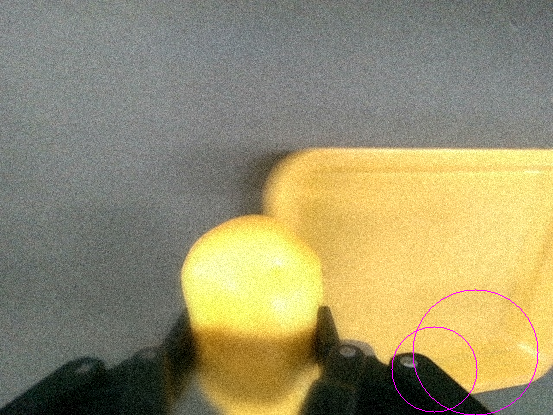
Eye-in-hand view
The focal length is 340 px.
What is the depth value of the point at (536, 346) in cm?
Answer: 36.8
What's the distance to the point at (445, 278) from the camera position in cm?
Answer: 32.6
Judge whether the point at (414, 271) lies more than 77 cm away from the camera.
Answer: No
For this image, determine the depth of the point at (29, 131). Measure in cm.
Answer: 21.8
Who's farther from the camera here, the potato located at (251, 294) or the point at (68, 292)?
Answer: point at (68, 292)
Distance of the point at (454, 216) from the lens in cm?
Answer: 30.5
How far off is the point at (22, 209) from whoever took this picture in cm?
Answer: 23.2
